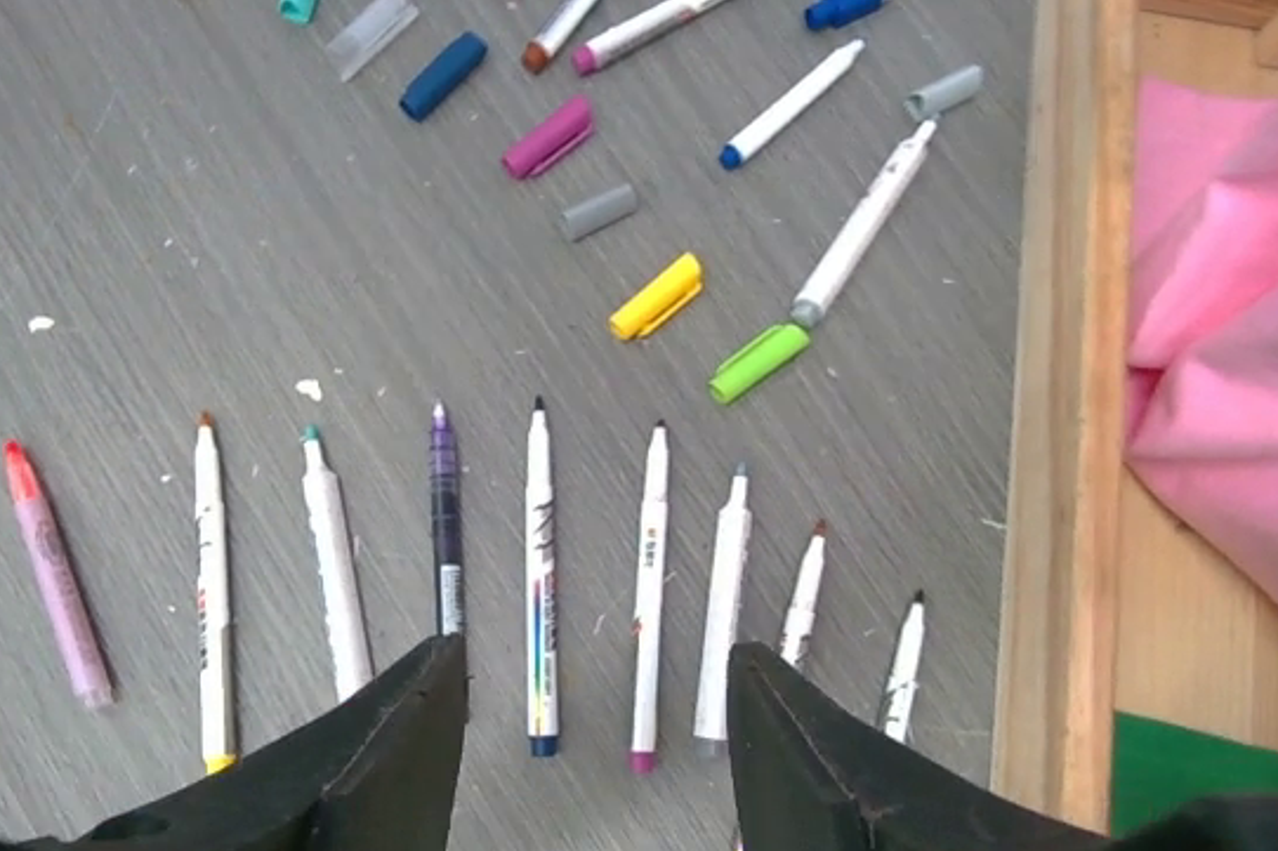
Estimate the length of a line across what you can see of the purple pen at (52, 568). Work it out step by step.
True span ≈ 10.5 cm
Opposite edges: (10, 441), (99, 707)
Span in pixels = √((99 - 10)² + (707 - 441)²) = 280 px
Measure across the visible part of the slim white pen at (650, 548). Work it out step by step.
True span ≈ 13.0 cm
Opposite edges: (640, 772), (657, 426)
Span in pixels = √((657 - 640)² + (772 - 426)²) = 346 px
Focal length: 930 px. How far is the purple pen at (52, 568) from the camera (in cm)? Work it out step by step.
Distance = focal length × true span / span in pixels = 930 × 10.5 / 280 = 34.9 cm
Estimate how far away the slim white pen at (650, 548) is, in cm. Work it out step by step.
Distance = focal length × true span / span in pixels = 930 × 13.0 / 346 = 34.9 cm
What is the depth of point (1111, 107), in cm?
33.7
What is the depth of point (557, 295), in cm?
36.7
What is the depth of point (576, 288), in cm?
36.8
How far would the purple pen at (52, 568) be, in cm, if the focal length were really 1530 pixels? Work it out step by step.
Distance = focal length × true span / span in pixels = 1530 × 10.5 / 280 = 57.4 cm
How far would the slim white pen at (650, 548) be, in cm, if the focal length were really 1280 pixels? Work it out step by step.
Distance = focal length × true span / span in pixels = 1280 × 13.0 / 346 = 48.1 cm
